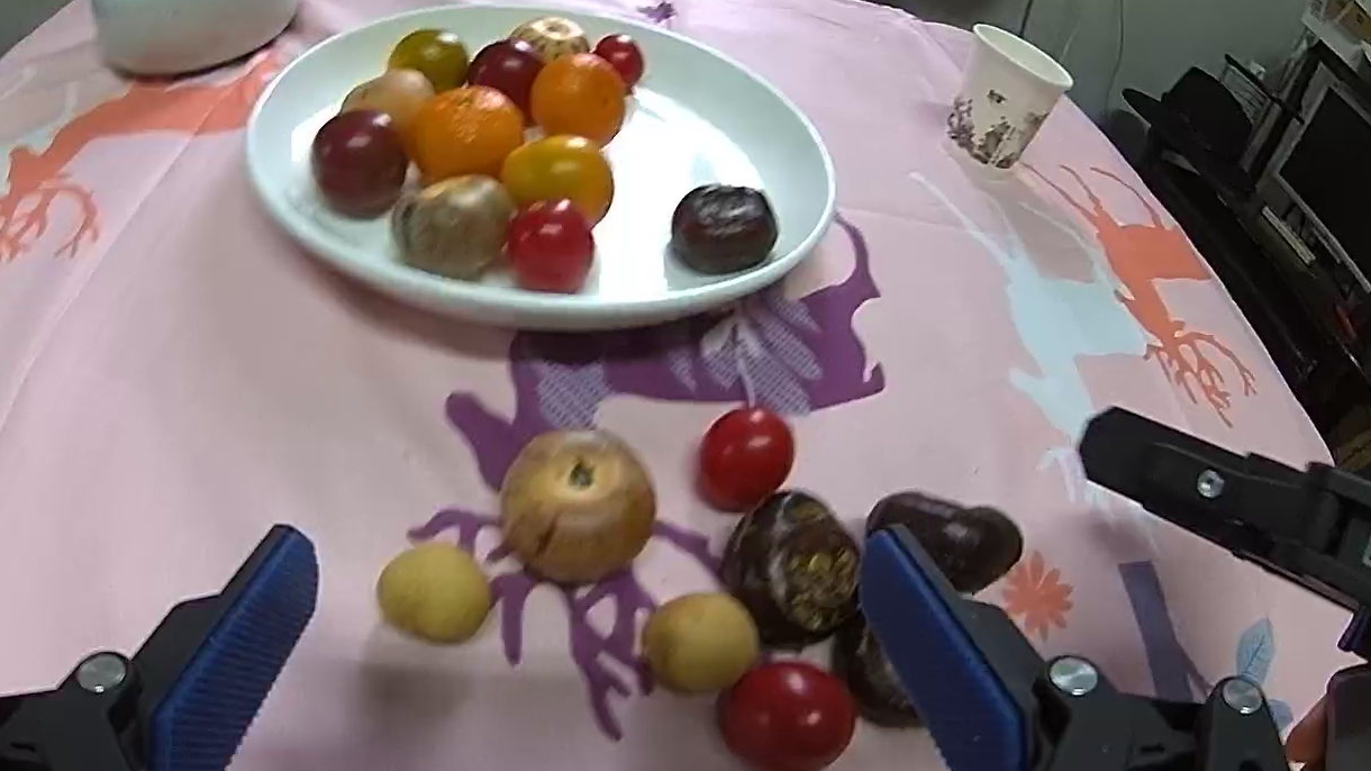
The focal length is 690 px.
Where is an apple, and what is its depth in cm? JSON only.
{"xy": [577, 506], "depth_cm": 16.5}
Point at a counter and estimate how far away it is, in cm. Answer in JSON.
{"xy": [136, 431], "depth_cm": 18.3}
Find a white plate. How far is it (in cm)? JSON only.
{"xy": [743, 116], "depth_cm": 33.9}
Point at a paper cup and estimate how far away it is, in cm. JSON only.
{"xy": [1001, 116], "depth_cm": 34.9}
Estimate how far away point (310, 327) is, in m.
0.22
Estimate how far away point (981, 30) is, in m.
0.36
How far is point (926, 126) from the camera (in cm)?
41.1
